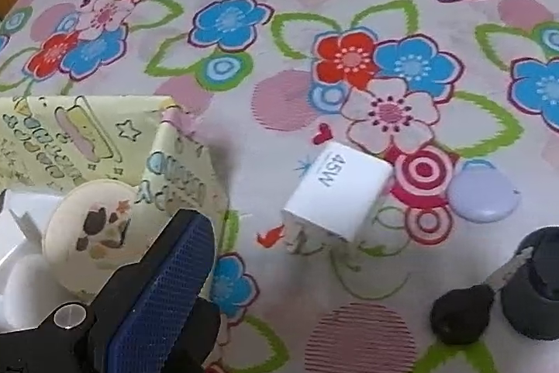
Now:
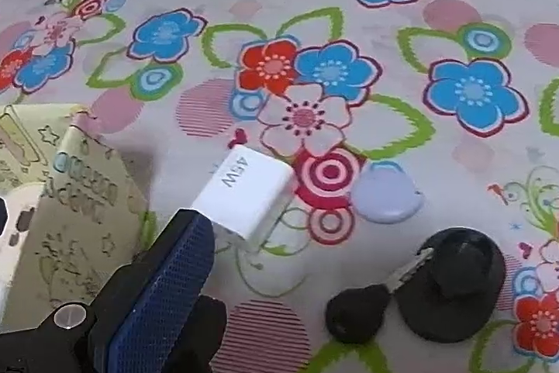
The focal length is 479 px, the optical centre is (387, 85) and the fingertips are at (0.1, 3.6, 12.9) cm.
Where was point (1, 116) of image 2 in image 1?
[70, 108]
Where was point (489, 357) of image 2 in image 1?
out of view
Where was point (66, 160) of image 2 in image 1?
[162, 161]
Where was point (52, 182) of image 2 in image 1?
[148, 186]
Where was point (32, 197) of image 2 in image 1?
[101, 197]
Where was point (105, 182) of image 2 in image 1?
[196, 182]
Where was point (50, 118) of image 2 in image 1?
[132, 112]
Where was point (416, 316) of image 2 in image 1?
[519, 315]
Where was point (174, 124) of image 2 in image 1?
[250, 117]
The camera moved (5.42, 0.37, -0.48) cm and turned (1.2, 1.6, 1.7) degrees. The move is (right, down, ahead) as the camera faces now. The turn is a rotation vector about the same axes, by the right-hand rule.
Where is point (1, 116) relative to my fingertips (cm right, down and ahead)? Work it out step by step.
Match in image 1: (70, 108)
Lens distortion: too large to triangulate
Depth by eye ≈ 21.5 cm
Right of the camera ≈ -22.9 cm
Down from the camera ≈ 1.8 cm
Offset = (right, down, depth) - fingertips = (-22.9, 1.8, 21.5) - (0.1, 3.6, 12.9) = (-23.0, -1.8, 8.6) cm
If I closed now, would that point be between the fingertips? no
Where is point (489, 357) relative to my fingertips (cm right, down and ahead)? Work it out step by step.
Match in image 1: out of view, so can't triangulate
Depth by eye ≈ 22.2 cm
Right of the camera ≈ 5.4 cm
Down from the camera ≈ 14.5 cm
Offset = (right, down, depth) - fingertips = (5.4, 14.5, 22.2) - (0.1, 3.6, 12.9) = (5.3, 10.9, 9.3) cm
If I closed now, would that point be between the fingertips? no
